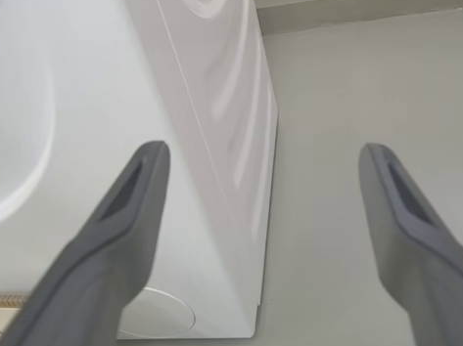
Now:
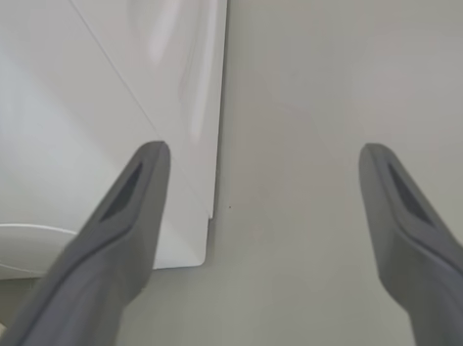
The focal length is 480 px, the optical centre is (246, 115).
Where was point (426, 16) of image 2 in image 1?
[425, 166]
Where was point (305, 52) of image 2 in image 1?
[333, 187]
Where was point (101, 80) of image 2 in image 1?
[215, 194]
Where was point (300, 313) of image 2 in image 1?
out of view
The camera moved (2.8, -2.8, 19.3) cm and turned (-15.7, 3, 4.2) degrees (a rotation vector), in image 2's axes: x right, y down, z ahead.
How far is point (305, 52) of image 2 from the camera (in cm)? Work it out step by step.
Same point in image 1: (333, 187)
Lens distortion: small
With the camera's turn undone = (333, 187) rotated by (15.7, -3, -4.2) degrees = (307, 49)
Parallax in y = 49 - 52 = -3 px, too small to triangulate
Estimated depth ≈ 56.4 cm
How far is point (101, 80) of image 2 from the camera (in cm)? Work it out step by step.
Same point in image 1: (215, 194)
Lens distortion: small
With the camera's turn undone = (215, 194) rotated by (15.7, -3, -4.2) degrees = (191, 65)
Parallax in x = 191 - 101 = 90 px
Pixels from centre = 191 - 246 = -55 px
Depth = (focal length · move right - pixels from centre · move ahead) / parallax = (480 · 2.8 - (-55) · 19.3) / 90 = (1344 - (-1061.5)) / 90 = 2405.5 / 90 = 26.7 cm
